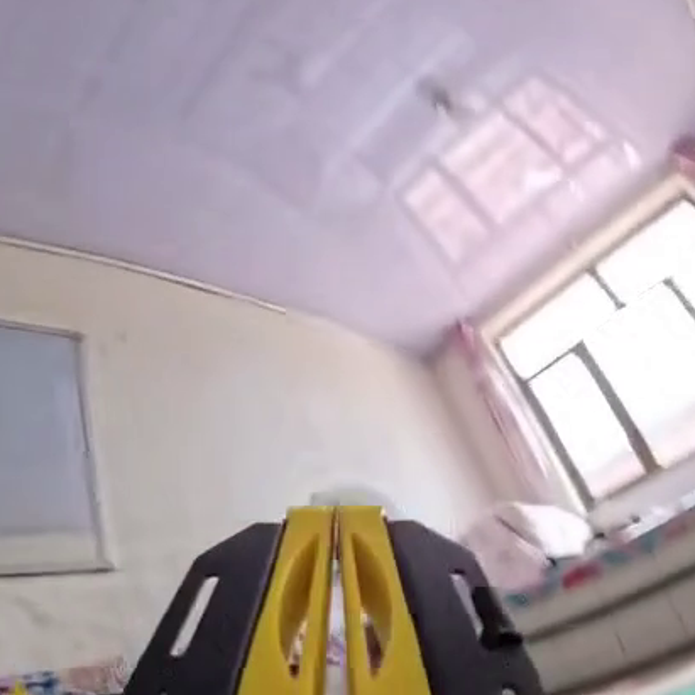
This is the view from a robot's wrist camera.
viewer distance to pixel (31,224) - 2.51 m
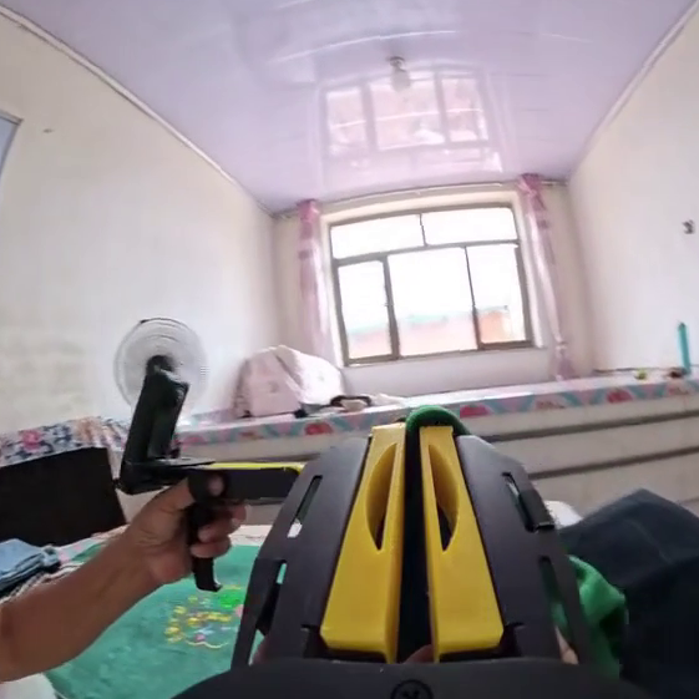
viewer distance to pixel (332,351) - 4.29 m
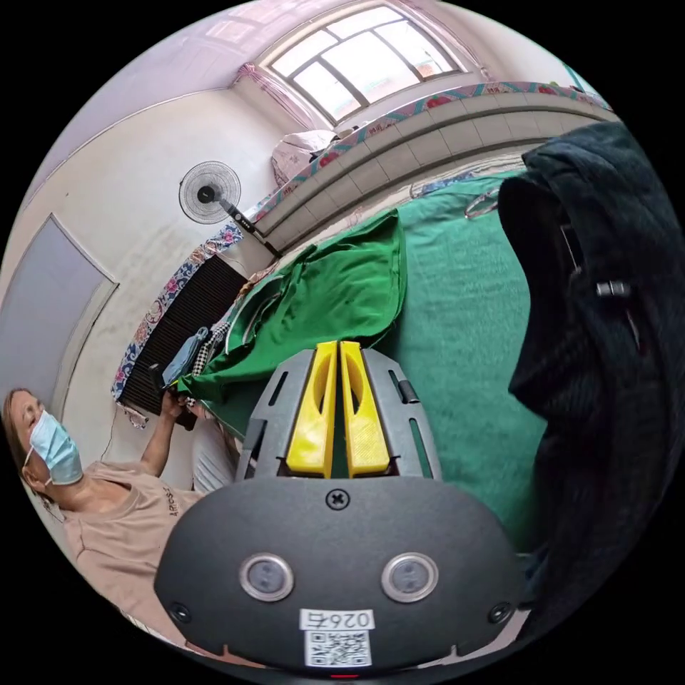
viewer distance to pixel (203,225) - 1.47 m
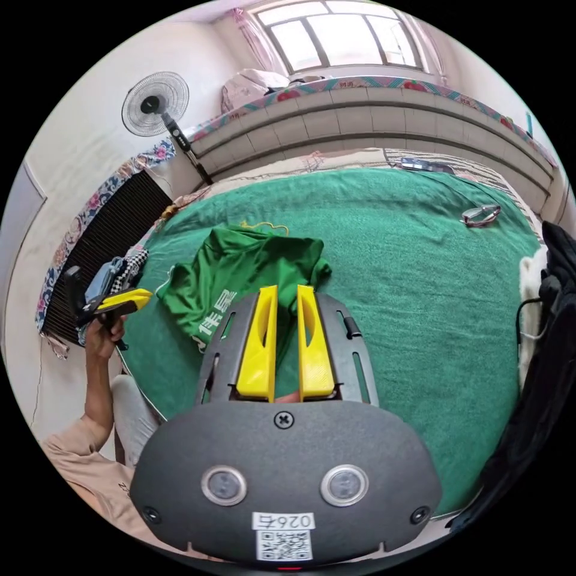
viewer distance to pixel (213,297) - 0.39 m
